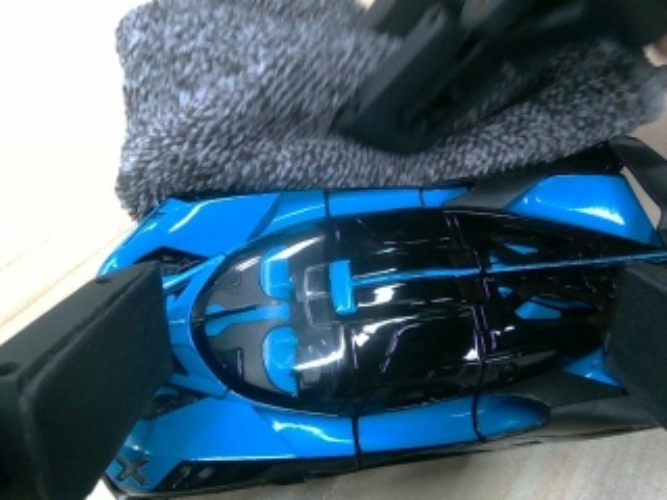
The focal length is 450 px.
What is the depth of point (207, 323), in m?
0.092
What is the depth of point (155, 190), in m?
0.107
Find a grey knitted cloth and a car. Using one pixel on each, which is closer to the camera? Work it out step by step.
Grey knitted cloth: at (244, 67), depth ≈ 10.5 cm
Car: at (388, 315), depth ≈ 8.5 cm
Depths: 8.5 < 10.5
Answer: car
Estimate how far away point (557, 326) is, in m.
0.091
